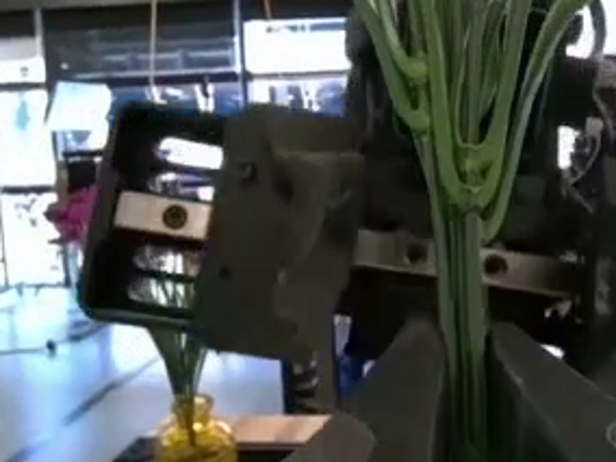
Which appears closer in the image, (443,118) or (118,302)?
(443,118)

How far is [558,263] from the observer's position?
7.07 inches

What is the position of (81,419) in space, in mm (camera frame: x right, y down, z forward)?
(-980, 829, 3218)

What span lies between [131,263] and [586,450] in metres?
0.14

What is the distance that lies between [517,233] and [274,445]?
618mm

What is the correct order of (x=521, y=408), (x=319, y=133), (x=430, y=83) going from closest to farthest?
(x=521, y=408) → (x=430, y=83) → (x=319, y=133)

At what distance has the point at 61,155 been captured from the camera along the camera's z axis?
4703mm

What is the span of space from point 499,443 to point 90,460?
9.767 feet

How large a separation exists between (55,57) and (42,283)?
1.51 meters

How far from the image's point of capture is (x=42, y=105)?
4.80m

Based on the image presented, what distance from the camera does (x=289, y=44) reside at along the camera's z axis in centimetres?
465.1

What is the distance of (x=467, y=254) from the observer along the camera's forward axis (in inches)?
3.98

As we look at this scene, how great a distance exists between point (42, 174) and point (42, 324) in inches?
38.08

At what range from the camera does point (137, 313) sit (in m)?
0.18

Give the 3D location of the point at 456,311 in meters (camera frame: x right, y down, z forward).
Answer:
(0.022, 0.012, 0.101)

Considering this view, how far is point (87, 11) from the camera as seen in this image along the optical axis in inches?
192.61

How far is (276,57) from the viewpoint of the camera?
15.344 ft

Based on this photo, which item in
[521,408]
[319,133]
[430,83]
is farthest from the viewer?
[319,133]

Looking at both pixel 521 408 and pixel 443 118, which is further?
pixel 443 118

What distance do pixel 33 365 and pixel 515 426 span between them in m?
4.31

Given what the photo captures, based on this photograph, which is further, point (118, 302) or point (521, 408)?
point (118, 302)

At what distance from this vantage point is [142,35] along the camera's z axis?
4.83 m

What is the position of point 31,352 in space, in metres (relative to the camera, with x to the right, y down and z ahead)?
(-1.586, 0.708, 4.304)
